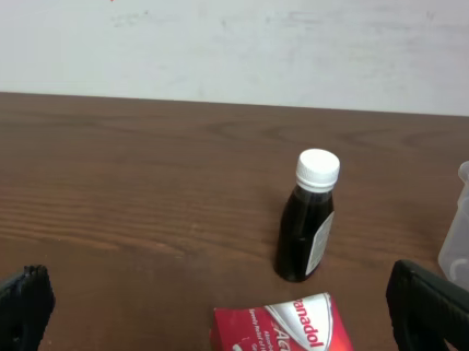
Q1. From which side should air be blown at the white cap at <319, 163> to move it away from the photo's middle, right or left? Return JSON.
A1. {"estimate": "left"}

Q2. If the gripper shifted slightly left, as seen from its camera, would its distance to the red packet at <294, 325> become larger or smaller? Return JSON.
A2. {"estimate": "larger"}

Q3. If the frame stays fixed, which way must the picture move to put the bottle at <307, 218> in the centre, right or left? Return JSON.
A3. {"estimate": "left"}

